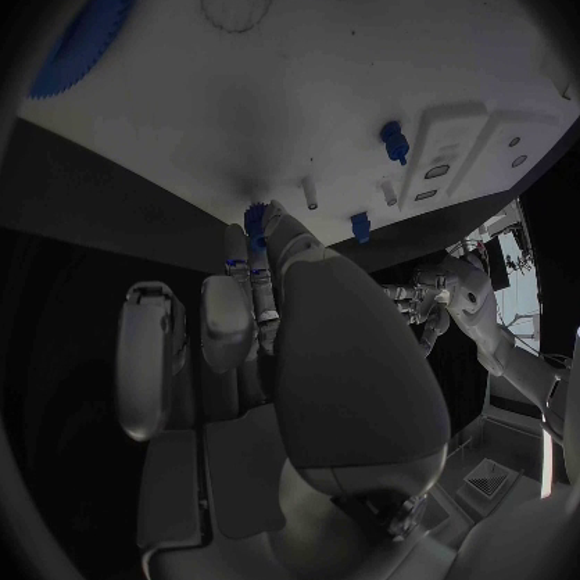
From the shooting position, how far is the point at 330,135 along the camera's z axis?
9.5cm

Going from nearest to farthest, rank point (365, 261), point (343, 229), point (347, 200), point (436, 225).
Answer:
point (347, 200) → point (343, 229) → point (436, 225) → point (365, 261)

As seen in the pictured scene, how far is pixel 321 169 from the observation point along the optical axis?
12.3cm

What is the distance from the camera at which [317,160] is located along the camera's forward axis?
0.372 feet

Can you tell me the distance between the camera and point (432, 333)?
10.01 inches

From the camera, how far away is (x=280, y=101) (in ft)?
0.237

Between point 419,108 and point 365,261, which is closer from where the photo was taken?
point 419,108

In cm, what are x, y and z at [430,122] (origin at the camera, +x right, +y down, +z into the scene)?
(8.7, -8.5, 7.8)

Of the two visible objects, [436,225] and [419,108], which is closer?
[419,108]

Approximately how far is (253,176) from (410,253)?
19.70 inches

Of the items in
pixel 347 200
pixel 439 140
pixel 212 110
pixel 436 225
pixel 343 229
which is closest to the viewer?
pixel 212 110

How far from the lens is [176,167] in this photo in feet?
0.291

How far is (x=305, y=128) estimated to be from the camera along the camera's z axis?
89 millimetres

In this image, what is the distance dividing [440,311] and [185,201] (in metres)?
0.371

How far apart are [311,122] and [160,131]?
0.257 feet

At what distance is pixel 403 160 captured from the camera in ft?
0.299

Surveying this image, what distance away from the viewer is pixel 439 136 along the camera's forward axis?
0.281ft

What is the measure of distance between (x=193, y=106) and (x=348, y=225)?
7.72 inches

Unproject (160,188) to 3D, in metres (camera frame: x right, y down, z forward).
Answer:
(-0.085, -0.053, 0.098)

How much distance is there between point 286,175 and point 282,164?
1.1cm

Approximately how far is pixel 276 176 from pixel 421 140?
0.105 m

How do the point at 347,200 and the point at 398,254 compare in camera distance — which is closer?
the point at 347,200

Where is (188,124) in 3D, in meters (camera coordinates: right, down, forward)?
(-0.050, -0.064, 0.069)
